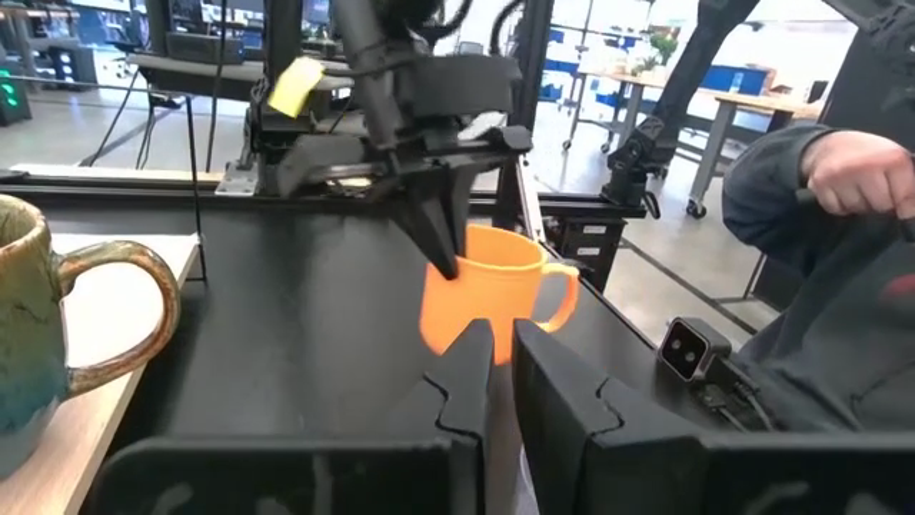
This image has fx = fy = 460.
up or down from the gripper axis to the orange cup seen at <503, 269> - Down
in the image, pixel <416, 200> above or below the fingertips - Above
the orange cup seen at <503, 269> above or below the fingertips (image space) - Above
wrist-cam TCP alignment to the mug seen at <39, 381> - Left: 187 mm, then down: 57 mm
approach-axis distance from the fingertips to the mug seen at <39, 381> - 66 mm
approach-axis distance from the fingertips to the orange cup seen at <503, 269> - 197 mm
